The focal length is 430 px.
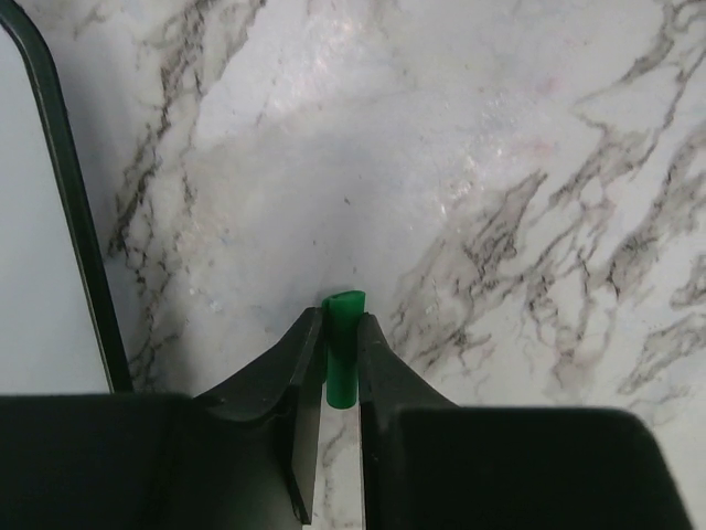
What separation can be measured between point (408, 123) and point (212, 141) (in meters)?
0.063

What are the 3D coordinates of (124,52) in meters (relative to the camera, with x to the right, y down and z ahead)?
(-0.068, -0.064, 0.126)

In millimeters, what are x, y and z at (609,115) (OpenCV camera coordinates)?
(89, -54, 150)

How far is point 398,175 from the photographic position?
14.5cm

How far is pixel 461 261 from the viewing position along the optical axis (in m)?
0.155

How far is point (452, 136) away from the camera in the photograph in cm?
14.4

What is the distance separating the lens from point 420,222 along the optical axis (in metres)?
0.150

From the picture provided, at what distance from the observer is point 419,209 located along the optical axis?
14.9cm

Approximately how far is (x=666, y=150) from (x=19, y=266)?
8.73 inches

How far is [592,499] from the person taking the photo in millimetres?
30

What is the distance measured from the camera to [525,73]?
0.142 metres

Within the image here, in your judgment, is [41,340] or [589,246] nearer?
[41,340]

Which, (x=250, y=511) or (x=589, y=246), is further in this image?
(x=589, y=246)

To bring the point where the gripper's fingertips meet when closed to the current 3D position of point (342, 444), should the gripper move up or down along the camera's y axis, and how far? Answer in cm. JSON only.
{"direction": "down", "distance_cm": 4.9}

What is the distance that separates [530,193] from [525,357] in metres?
0.063

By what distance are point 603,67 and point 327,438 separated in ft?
0.543

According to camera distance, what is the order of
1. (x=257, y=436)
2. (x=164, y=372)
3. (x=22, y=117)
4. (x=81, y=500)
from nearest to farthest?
1. (x=81, y=500)
2. (x=257, y=436)
3. (x=22, y=117)
4. (x=164, y=372)

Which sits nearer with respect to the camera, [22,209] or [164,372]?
[22,209]

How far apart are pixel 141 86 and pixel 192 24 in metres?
0.024

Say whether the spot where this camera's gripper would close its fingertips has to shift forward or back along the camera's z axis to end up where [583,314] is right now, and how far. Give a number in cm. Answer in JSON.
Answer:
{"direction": "forward", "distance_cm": 1.8}

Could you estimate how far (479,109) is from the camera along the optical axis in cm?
14.3

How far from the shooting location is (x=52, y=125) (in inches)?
4.10

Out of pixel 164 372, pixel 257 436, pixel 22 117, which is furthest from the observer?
pixel 164 372

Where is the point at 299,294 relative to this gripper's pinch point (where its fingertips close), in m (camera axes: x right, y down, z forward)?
(-0.013, -0.010, 0.001)

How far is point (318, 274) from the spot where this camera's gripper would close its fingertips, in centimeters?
1.9

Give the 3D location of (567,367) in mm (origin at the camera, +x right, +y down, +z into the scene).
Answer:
(85, 39, 173)
